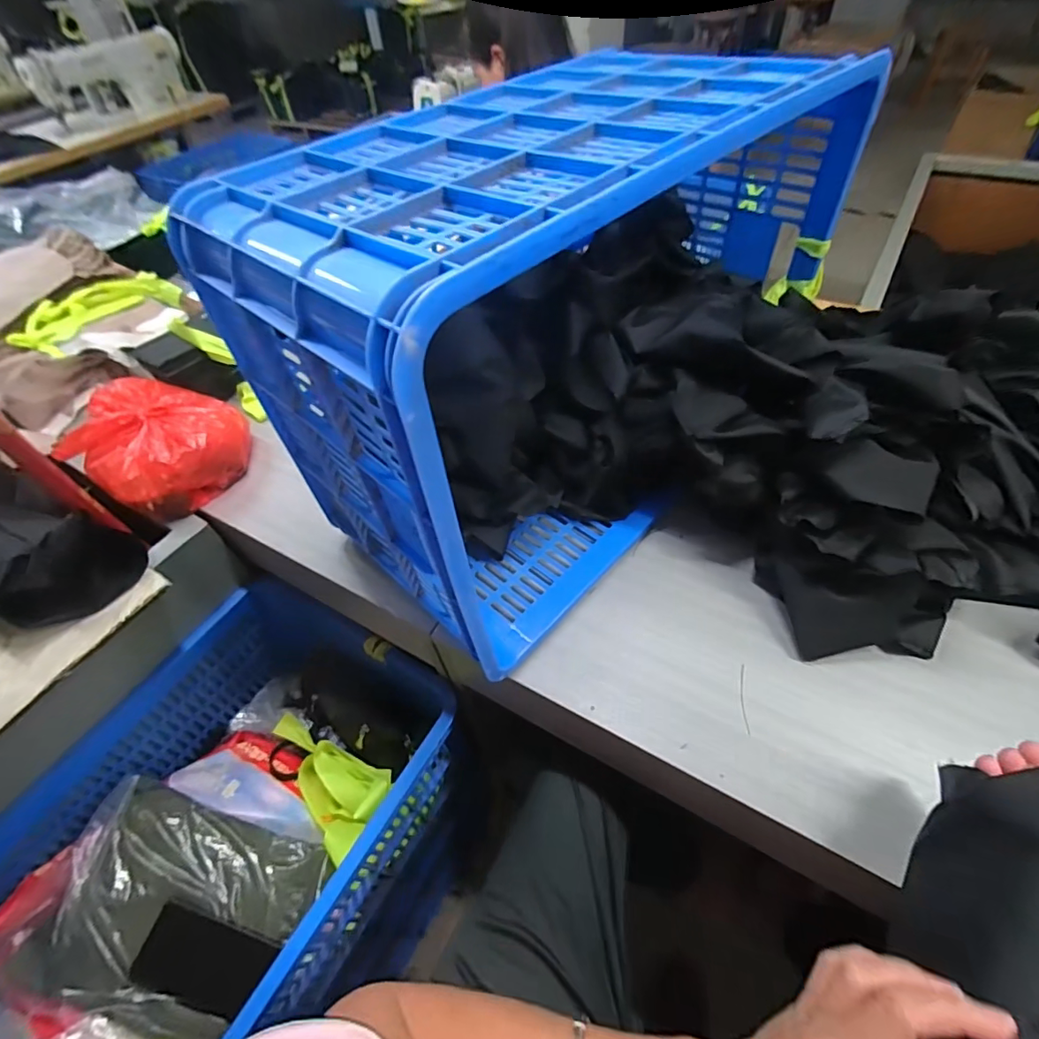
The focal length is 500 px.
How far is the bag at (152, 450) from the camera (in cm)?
74.5
